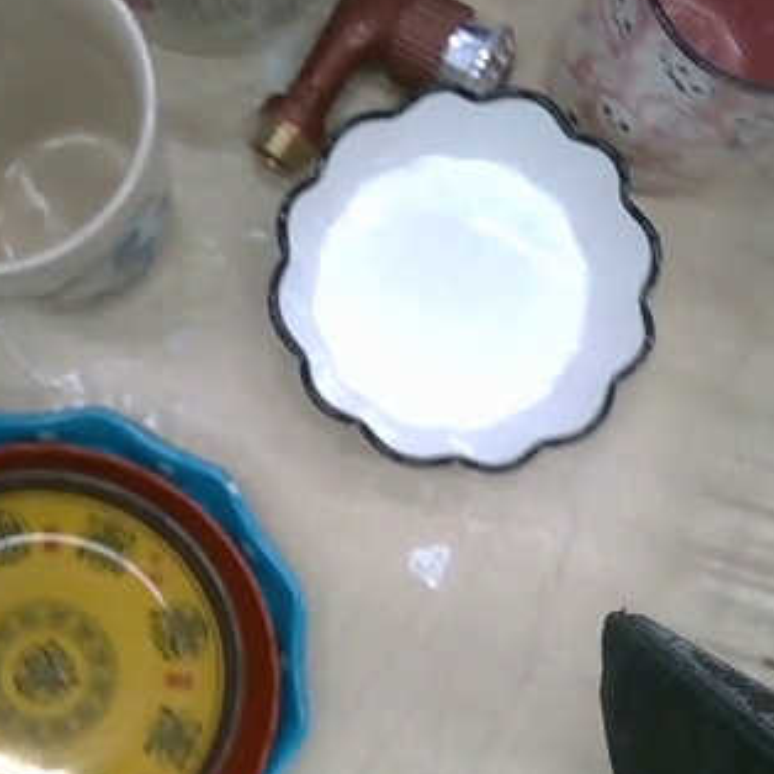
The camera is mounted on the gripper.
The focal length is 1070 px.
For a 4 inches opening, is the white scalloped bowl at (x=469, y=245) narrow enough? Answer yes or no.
no
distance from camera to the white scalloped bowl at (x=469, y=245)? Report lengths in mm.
I'd estimate 416 millimeters.
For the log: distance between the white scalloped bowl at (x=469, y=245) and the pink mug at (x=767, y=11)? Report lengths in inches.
Around 5.2 inches.
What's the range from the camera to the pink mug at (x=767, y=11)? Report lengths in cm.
The pink mug at (x=767, y=11) sits about 33.1 centimeters away.
